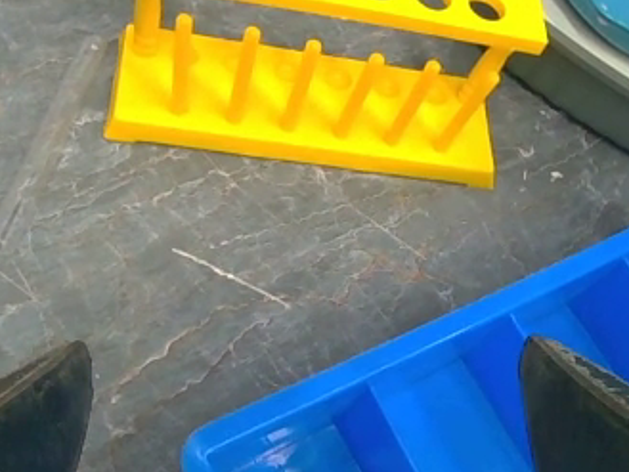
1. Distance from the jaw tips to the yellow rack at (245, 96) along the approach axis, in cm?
25.7
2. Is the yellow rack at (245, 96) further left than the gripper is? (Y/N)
Y
